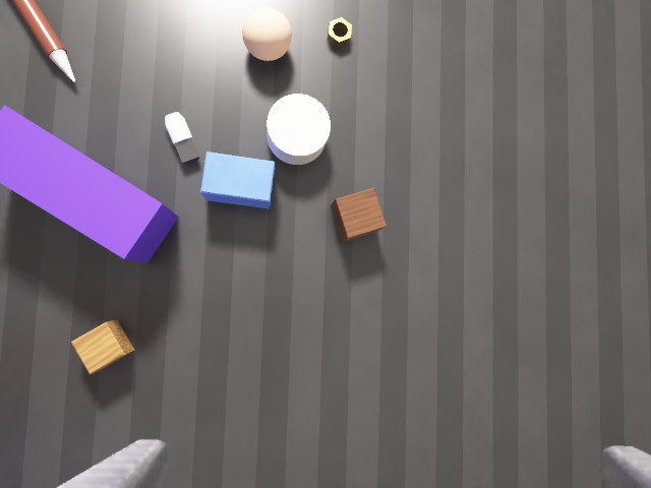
[request] the depth at the ball @ 267,34? Measure in centimetres. Just the number.
[reply] 37.1
[request] Please give distance of the block @ 358,215 from the spot at 225,395. Measure in centimetres. Just the number.
[reply] 17.7
[request] The block @ 358,215 — depth? Measure in centimetres. Just the number.
[reply] 37.3
[request] I'd like the distance from the camera to the plug @ 181,137. Measure in centimetres. Just the number.
[reply] 38.2
[request] Measured from the camera, is the nut @ 343,26 farther than the cube @ 102,346?
[reply] yep
